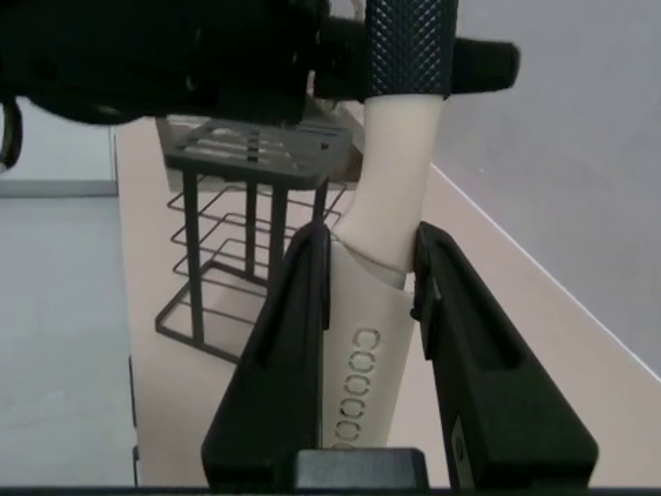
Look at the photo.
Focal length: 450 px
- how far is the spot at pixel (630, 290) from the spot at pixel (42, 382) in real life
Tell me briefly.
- About 1.209 metres, straight-line.
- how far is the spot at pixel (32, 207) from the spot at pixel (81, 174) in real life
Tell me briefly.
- About 0.200 metres, straight-line.
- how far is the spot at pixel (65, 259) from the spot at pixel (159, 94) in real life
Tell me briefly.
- About 1.464 metres, straight-line.
